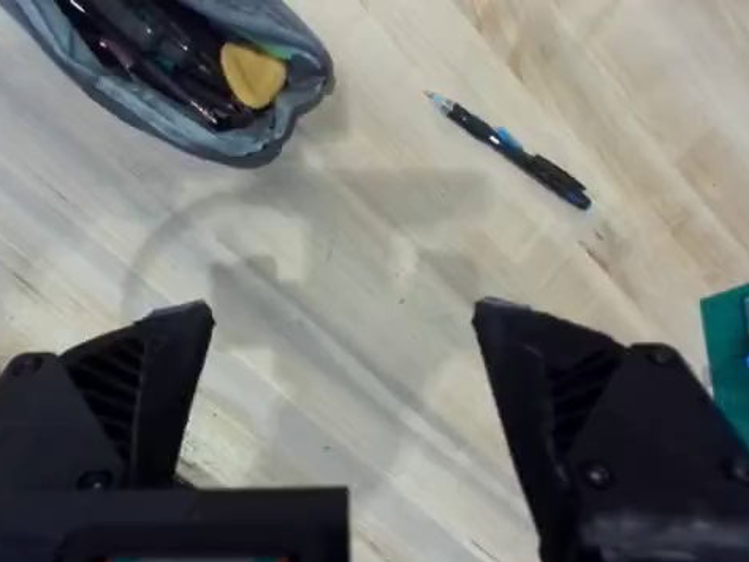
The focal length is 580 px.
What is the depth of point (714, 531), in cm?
9.8
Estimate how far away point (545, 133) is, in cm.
41.6
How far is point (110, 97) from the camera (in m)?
0.29
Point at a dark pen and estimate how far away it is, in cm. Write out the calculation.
Location: (534, 165)
Endpoints: (433, 93), (591, 204)
Span in pixels = sqrt((591 - 433)^2 + (204 - 93)^2) = 193 px
Real span ≈ 14.2 cm
Depth = focal length * real span / span in pixels = 580 * 14.2 / 193 = 42.7 cm
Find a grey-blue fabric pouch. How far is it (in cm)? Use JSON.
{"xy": [246, 148], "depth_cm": 33.3}
